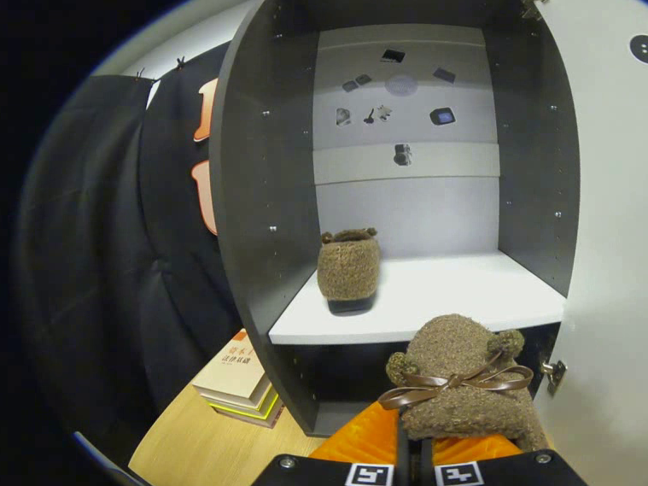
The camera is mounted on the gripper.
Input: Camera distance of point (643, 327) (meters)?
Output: 0.086
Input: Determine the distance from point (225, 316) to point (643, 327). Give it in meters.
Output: 0.980
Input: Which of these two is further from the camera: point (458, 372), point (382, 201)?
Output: point (382, 201)
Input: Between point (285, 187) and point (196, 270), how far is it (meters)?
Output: 0.641
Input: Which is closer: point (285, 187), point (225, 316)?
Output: point (285, 187)
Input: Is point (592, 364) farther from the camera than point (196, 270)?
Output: no
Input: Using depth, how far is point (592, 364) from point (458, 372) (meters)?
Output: 0.180
